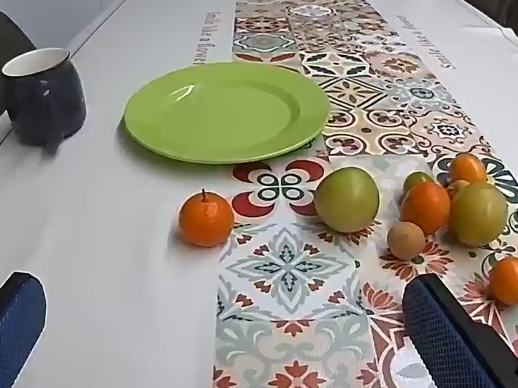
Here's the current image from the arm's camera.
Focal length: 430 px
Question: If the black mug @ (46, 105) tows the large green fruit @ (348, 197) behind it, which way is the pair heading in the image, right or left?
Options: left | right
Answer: left

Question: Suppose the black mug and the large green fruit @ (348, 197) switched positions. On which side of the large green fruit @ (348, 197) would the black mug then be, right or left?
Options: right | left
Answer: right

